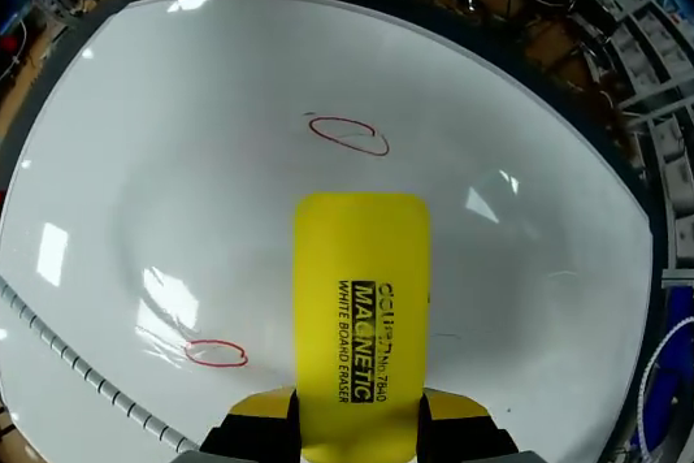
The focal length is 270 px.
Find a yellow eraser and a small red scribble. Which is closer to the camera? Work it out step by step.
Yellow eraser: at (361, 243), depth ≈ 8.5 cm
Small red scribble: at (335, 122), depth ≈ 16.3 cm
Depths: 8.5 < 16.3
Closer to the camera: yellow eraser
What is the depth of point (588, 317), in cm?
20.6
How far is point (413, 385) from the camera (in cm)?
8.7
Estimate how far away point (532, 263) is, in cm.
18.9
